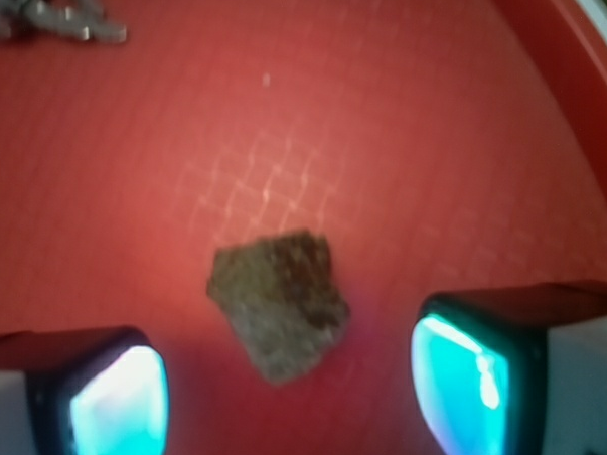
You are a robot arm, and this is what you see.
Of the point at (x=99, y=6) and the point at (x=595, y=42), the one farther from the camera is the point at (x=99, y=6).
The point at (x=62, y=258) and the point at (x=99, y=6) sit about eight centimetres from each other.
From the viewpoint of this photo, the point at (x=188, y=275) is nine centimetres away.
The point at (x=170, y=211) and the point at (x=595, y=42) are thirteen centimetres apart.
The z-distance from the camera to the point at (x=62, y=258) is nine centimetres.
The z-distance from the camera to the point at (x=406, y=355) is nine centimetres.
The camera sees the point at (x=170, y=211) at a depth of nine centimetres.
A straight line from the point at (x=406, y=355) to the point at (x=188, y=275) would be six centimetres long.
